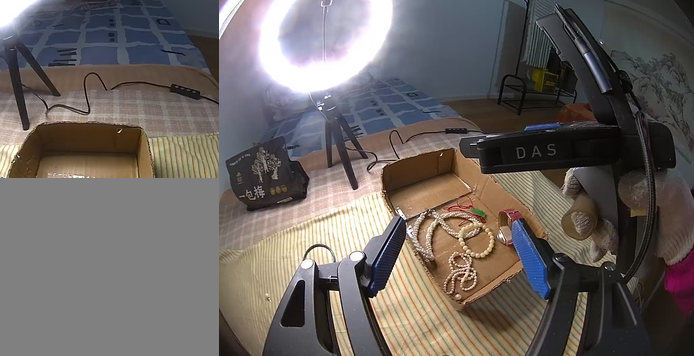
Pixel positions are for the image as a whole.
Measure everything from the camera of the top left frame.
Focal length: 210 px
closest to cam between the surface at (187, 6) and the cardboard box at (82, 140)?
The cardboard box at (82, 140).
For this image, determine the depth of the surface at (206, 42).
~1505 mm.
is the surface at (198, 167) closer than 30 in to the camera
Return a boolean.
True
